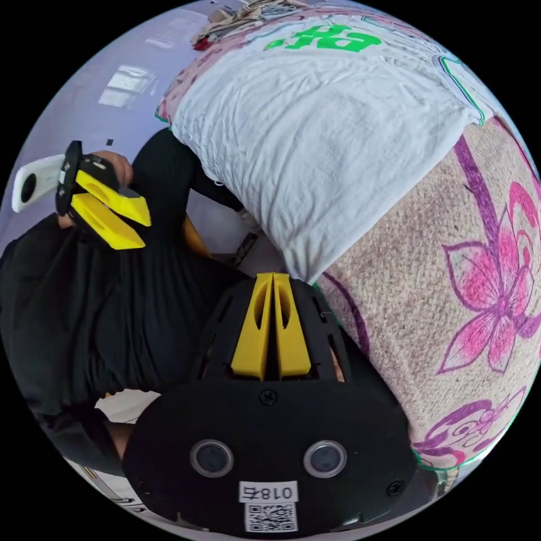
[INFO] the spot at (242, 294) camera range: 9.6 cm
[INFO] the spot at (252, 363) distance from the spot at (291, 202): 13.0 cm
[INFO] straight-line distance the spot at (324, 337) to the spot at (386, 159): 12.0 cm
